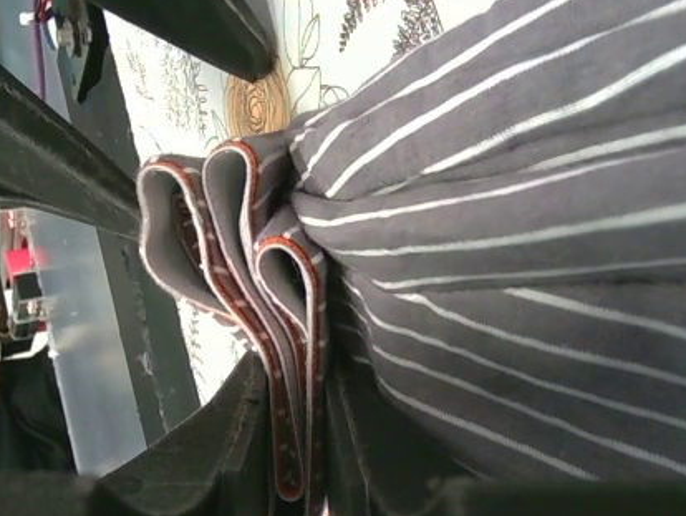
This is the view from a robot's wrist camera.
A string stretched from the spot at [90, 35] to the spot at [209, 100] would measure 13.8 centimetres.
The estimated depth of the spot at [340, 367] from the camera is 12.8 centimetres.
The spot at [284, 501] sits 12.4 centimetres from the camera.
In this image, the depth of the spot at [231, 204] is roughly 12.9 centimetres.
The distance between the camera and the spot at [353, 116] comes out to 11.5 centimetres.
The spot at [196, 170] and the spot at [231, 204] sit about 1.1 centimetres from each other.
Between the spot at [353, 116] and the spot at [284, 501], the distance is 7.3 centimetres.
Out of the spot at [90, 35] and the spot at [209, 100], closest to the camera is the spot at [209, 100].
